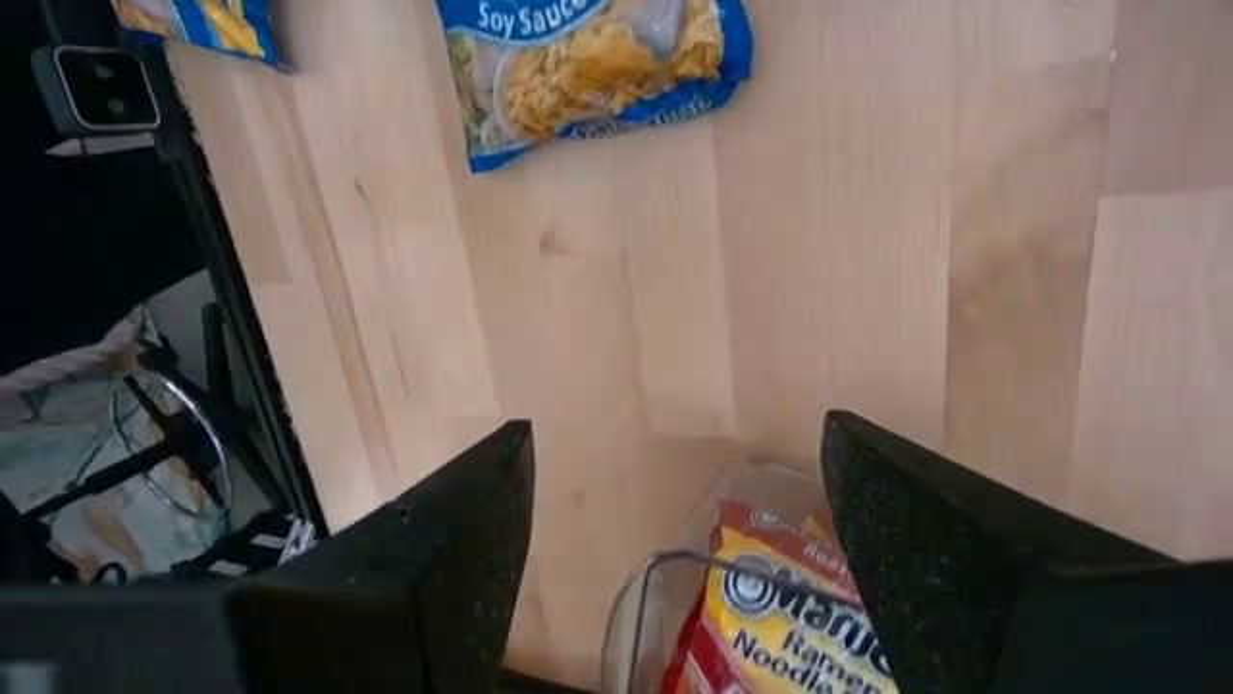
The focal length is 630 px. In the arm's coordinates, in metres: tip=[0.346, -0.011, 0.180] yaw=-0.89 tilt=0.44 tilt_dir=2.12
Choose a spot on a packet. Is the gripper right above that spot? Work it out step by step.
Packet: at (575, 68)
Where the gripper would land: (822, 271)
Error right in the image: about -0.097 m
Error up in the image: about 0.081 m
Image right, in the arm's axes = (cos(yaw), sin(yaw)) = (cos(-0.89), sin(-0.89)) = (0.629, -0.777)
Image up, in the arm's axes = (-sin(yaw), cos(yaw)) = (0.777, 0.629)
Move = error right * image right + error up * image up = -0.097 * (0.629, -0.777) + 0.081 * (0.777, 0.629) = (0.002, 0.126) m
New position = tip + move = (0.346, -0.011) + (0.002, 0.126) = (0.348, 0.115) m
Distance to move = sqrt(0.002^2 + 0.126^2) = 0.126 m
Lined up (within 0.02 m)? 0.126 >= 0.02, so no
